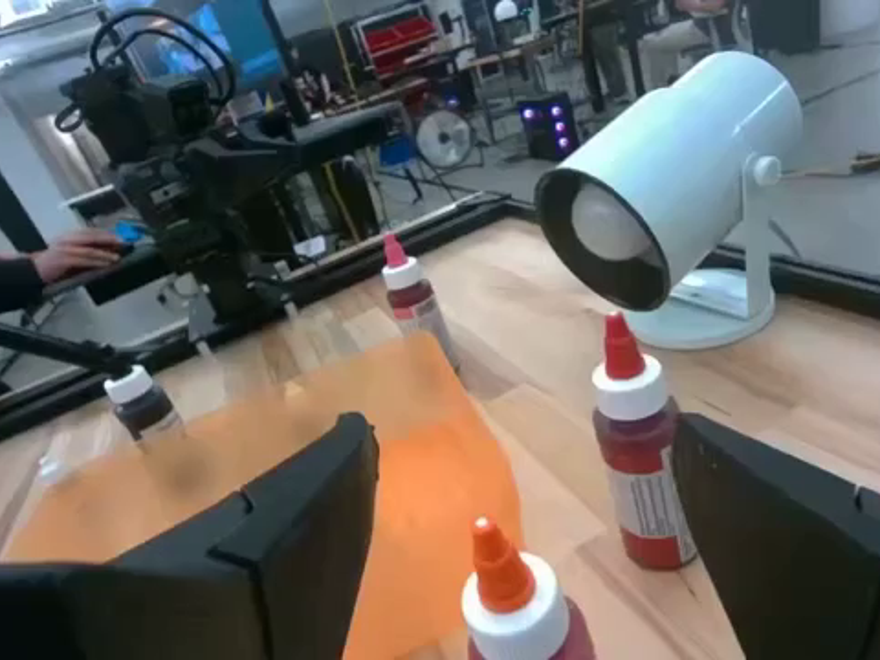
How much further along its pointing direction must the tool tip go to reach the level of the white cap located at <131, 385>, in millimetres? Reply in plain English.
The fingertips would draw level with the white cap located at <131, 385> after a forward move of 270 mm.
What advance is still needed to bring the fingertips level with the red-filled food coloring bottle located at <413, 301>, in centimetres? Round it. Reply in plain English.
The approach depth from the fingertips to the red-filled food coloring bottle located at <413, 301> is about 32 cm.
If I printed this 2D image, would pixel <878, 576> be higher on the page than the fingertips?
Nope.
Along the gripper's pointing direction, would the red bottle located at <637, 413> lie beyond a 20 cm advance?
Nope.
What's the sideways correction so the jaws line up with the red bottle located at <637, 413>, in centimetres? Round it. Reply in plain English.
Lining my fingers up with the red bottle located at <637, 413> takes a sideways move of 5 cm to the right.
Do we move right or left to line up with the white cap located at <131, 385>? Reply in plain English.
In the photo, the white cap located at <131, 385> is found to the left of the gripper.
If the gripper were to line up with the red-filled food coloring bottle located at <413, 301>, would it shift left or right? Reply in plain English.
Relative to my fingers, the red-filled food coloring bottle located at <413, 301> is on my left.
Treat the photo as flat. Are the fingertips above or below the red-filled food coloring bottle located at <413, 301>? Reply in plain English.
The fingertips appear below the red-filled food coloring bottle located at <413, 301> in the photo.
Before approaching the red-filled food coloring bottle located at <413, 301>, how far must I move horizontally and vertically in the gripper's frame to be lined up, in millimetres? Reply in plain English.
Aligning the claw with the red-filled food coloring bottle located at <413, 301> in the gripper's frame takes 53 mm to the left and 77 mm down.
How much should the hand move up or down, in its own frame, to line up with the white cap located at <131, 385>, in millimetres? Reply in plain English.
The up/down move of the end effector in its own frame that lines it up with the white cap located at <131, 385> is 120 mm down.
